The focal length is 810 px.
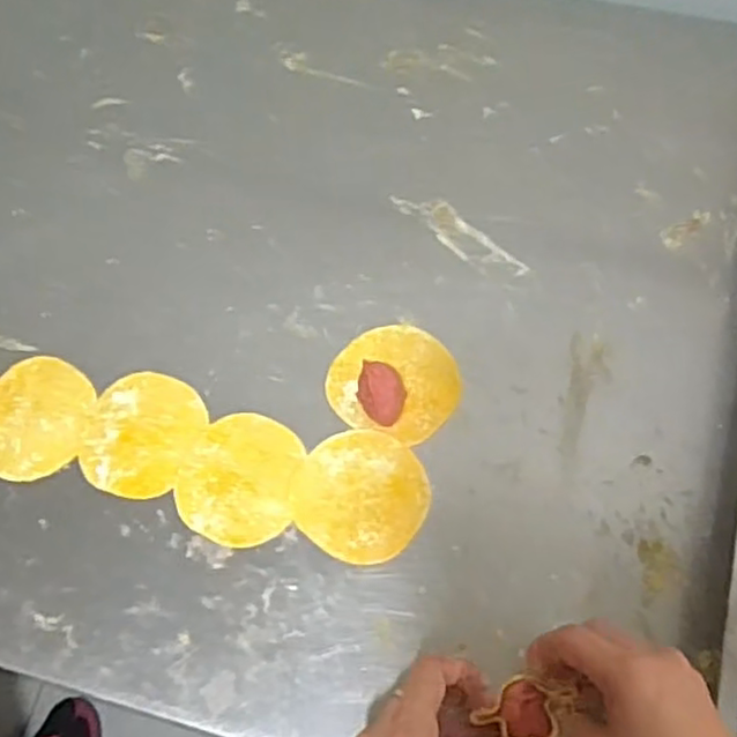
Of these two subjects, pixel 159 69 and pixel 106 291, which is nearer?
pixel 106 291

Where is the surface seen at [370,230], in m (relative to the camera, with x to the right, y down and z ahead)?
(0.001, -0.099, 0.584)

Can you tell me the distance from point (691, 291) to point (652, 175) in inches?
3.85

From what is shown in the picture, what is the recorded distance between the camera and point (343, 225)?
58.8cm

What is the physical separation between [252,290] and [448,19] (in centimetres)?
28.5

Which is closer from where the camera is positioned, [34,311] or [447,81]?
[34,311]

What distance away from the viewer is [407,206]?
1.911 ft

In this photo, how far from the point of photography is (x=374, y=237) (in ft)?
1.910

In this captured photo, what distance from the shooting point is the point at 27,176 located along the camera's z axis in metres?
0.625

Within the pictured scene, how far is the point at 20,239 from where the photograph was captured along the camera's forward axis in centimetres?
60.1

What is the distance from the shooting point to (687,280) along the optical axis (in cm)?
54.9

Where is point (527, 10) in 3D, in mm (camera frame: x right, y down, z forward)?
(129, -289, 654)

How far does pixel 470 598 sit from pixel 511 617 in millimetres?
25

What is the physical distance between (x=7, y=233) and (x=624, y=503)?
0.473 meters

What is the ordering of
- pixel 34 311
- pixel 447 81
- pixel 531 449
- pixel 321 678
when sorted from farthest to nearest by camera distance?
pixel 447 81 → pixel 34 311 → pixel 531 449 → pixel 321 678

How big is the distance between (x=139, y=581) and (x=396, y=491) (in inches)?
6.48

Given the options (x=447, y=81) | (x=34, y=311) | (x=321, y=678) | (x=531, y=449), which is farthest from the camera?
(x=447, y=81)

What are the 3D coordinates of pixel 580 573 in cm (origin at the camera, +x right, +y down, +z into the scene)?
(12.7, 12.2, 47.7)

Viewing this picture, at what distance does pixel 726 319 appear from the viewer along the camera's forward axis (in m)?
0.540

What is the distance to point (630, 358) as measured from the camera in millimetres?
530

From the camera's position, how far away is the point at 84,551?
50.0 cm

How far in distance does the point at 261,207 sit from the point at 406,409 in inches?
7.58

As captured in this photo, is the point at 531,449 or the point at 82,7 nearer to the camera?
the point at 531,449
